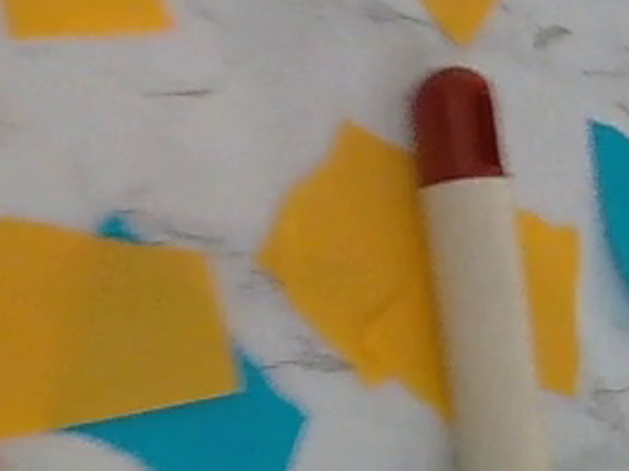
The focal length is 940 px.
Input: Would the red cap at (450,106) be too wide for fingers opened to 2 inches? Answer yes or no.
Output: no
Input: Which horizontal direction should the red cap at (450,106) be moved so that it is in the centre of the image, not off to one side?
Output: left
